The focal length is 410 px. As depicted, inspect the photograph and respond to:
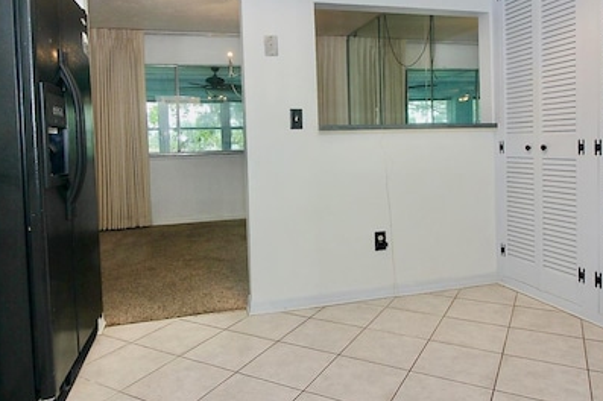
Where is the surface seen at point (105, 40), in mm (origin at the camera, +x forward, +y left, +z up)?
(4884, 2374, 1959)

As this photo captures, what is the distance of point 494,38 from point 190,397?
2.84 metres

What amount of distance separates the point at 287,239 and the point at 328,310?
52 centimetres

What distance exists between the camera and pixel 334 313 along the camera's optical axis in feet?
8.45

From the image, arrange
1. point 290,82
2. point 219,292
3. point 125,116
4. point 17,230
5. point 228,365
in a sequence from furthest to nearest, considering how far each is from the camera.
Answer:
point 125,116, point 219,292, point 290,82, point 228,365, point 17,230

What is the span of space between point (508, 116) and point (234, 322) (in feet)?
7.33

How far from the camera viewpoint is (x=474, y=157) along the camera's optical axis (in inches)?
113

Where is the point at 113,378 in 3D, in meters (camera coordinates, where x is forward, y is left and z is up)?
(1.93, 0.84, -0.79)

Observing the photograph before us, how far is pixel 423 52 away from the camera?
16.0ft

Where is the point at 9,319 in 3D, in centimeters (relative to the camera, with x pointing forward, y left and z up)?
(148, 101, -41)

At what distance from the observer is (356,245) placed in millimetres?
2715

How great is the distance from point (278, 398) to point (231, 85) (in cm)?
446

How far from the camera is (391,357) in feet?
6.64

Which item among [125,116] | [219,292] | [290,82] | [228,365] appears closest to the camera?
[228,365]

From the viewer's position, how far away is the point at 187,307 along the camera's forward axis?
2704 millimetres

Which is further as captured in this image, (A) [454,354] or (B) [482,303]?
(B) [482,303]

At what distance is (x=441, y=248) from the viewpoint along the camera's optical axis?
287 centimetres

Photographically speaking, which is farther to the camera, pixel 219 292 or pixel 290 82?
pixel 219 292

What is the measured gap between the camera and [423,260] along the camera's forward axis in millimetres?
2846

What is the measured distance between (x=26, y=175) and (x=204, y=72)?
4212mm

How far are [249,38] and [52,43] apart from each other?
1115mm

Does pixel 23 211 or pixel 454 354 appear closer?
pixel 23 211

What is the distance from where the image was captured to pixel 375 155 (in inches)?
106
